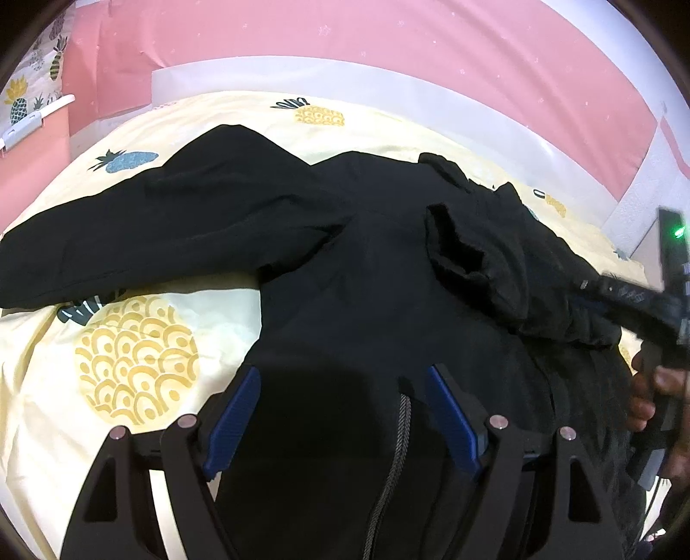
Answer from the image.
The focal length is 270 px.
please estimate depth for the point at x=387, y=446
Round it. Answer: 0.14 m
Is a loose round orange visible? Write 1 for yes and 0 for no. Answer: 0
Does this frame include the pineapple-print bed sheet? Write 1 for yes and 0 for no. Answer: 1
